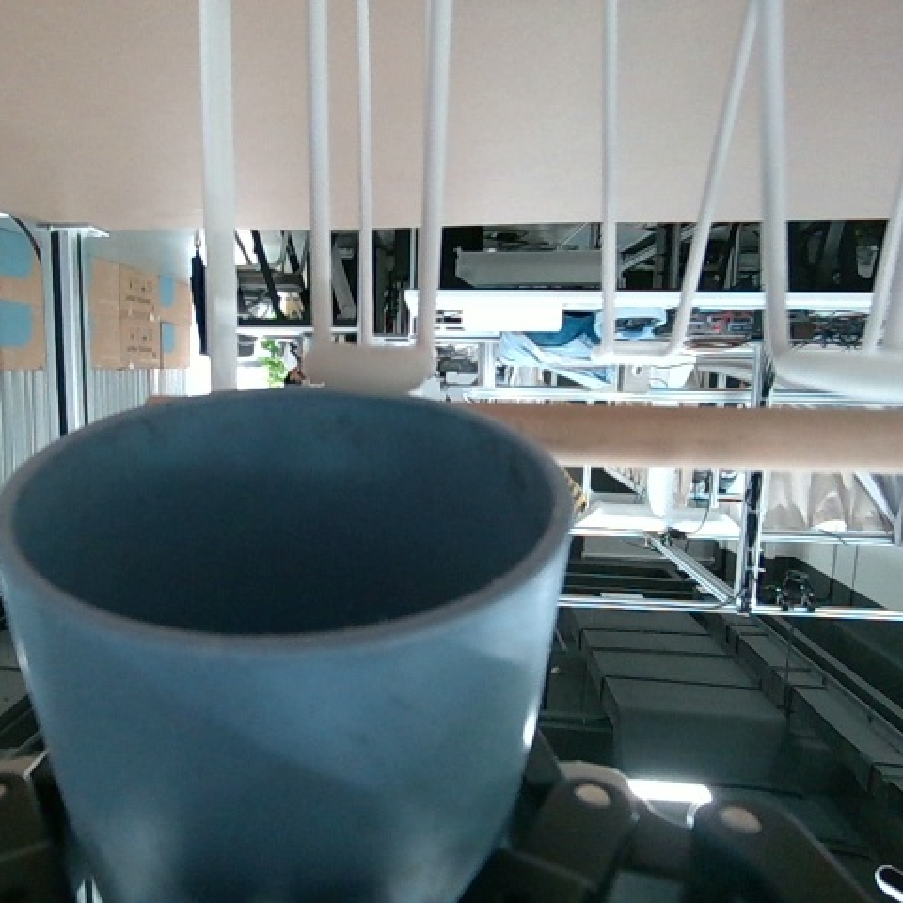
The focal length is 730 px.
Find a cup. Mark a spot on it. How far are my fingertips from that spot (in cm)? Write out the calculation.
Where the fingertips would meet: pixel (310, 735), depth ≈ 16.4 cm
Cup: pixel (281, 601), depth ≈ 13.5 cm
Forward = object depth - fingertip depth = 13.5 - 16.4 = -2.9 cm
Right of the fingertips ≈ -0.3 cm
Down from the fingertips ≈ -3.6 cm
Total distance = sqrt(forward^2 + right^2 + down^2) = sqrt((-2.9)^2 + (-0.3)^2 + (-3.6)^2) = 4.6 cm
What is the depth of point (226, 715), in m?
0.069
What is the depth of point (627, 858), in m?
0.095
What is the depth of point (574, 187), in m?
0.626
